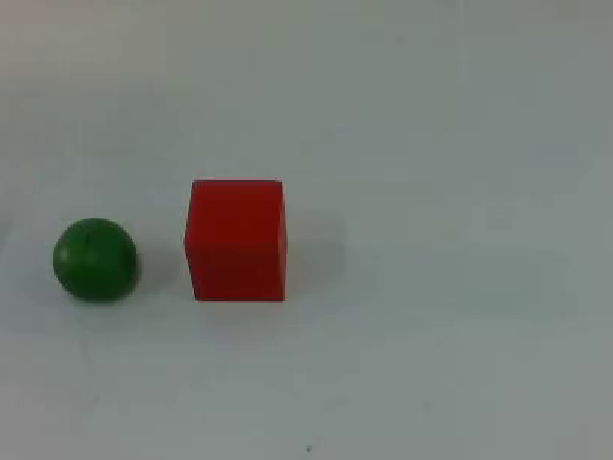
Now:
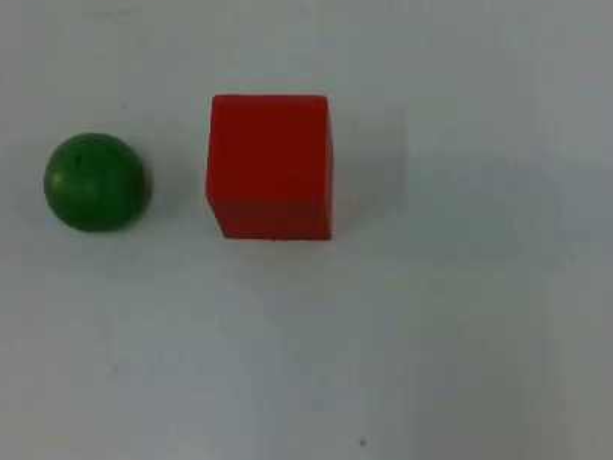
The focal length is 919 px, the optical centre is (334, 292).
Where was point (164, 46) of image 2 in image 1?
[153, 177]
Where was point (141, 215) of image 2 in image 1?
[131, 292]
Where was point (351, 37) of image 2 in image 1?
[301, 169]
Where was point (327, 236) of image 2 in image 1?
[281, 298]
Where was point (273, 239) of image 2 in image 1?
[237, 302]
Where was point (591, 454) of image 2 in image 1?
[502, 448]
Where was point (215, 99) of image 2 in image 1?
[194, 184]
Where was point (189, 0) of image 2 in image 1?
[175, 149]
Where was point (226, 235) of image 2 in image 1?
[198, 296]
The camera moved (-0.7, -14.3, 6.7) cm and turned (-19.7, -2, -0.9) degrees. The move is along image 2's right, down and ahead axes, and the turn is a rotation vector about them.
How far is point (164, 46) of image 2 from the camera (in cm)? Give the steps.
Same point in image 1: (153, 177)
Lens distortion: small
Without the rotation = (153, 177) rotated by (19.7, 2, 0.9) degrees = (173, -174)
Parallax in y = -174 − 46 = -220 px
Pixels from centre = -174 − 292 = -466 px
Depth = (focal length × move down − pixels from centre × move ahead) / parallax = (919 × (-14.3) − (-466) × 6.7) / (-220) = (-13141.7 − (-3122.2)) / (-220) = -10019.5 / (-220) = 45.5 cm
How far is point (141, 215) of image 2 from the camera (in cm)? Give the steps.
Same point in image 1: (131, 292)
Lens distortion: small
Without the rotation = (131, 292) rotated by (19.7, 2, 0.9) degrees = (156, -39)
Parallax in y = -39 − 215 = -254 px
Pixels from centre = -39 − 292 = -331 px
Depth = (focal length × move down − pixels from centre × move ahead) / parallax = (919 × (-14.3) − (-331) × 6.7) / (-254) = (-13141.7 − (-2217.7)) / (-254) = -10924 / (-254) = 43.0 cm
